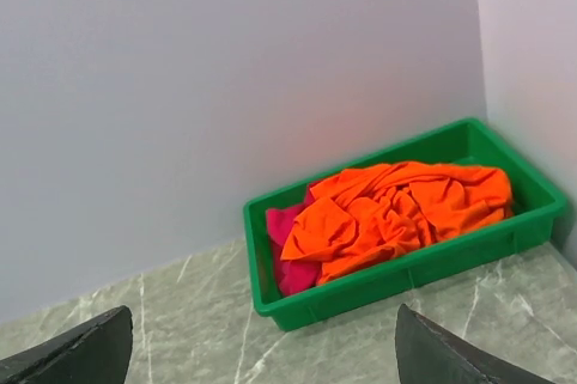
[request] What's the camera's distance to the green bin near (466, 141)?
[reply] 0.699 m
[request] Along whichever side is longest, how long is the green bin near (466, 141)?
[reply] 0.372 m
